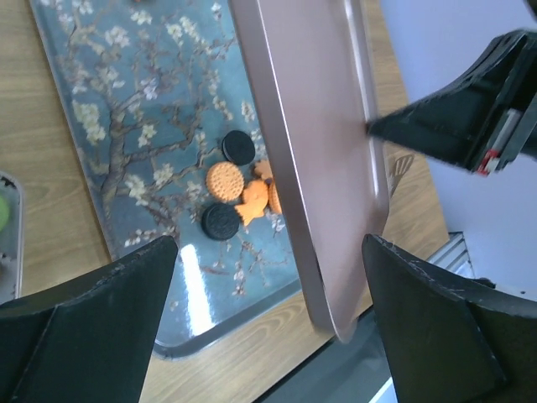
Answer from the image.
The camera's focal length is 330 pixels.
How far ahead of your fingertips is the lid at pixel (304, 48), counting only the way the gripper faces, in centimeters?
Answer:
around 10.7 cm
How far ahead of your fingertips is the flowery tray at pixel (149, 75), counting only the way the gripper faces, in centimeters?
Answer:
around 27.1 cm
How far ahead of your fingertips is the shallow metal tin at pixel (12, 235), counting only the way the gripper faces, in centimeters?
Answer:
around 6.4 cm
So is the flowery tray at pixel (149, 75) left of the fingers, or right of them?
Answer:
left
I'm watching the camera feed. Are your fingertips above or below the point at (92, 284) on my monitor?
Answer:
above
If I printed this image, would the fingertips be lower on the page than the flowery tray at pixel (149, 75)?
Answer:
yes
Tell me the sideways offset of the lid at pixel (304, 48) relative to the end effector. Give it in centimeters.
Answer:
right: 2.2 cm
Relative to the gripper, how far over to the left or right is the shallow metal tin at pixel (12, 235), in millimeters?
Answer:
left: 204 mm
